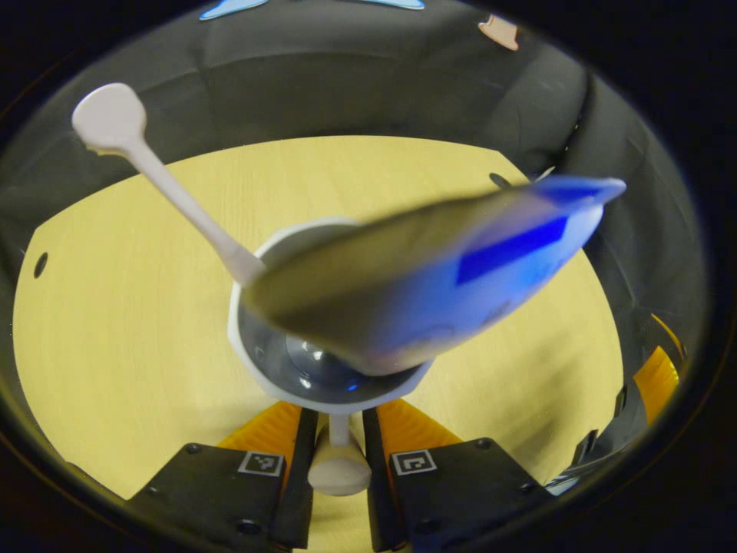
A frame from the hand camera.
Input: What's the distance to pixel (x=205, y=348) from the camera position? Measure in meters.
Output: 0.182 meters from the camera.
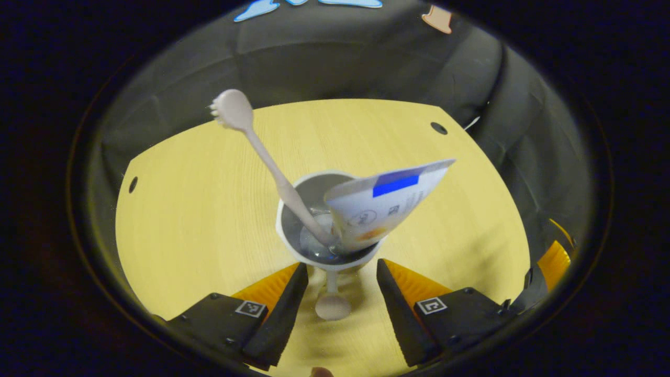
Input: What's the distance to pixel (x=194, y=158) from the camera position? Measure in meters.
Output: 0.225 meters from the camera.
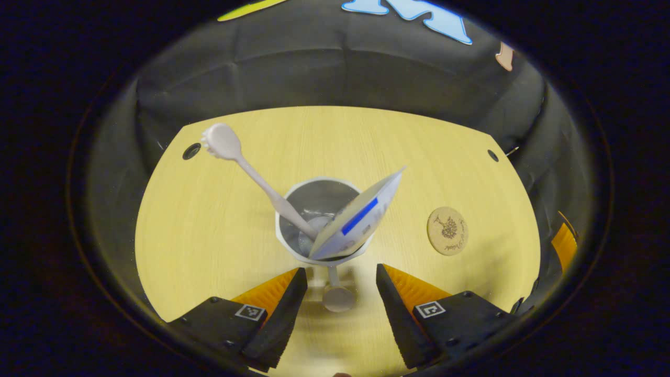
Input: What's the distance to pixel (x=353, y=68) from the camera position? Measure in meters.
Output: 0.348 meters from the camera.
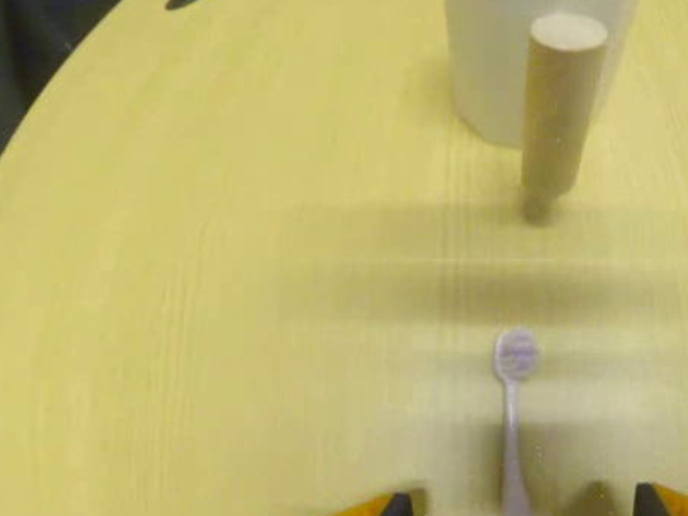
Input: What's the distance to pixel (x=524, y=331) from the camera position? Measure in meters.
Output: 0.170 meters from the camera.
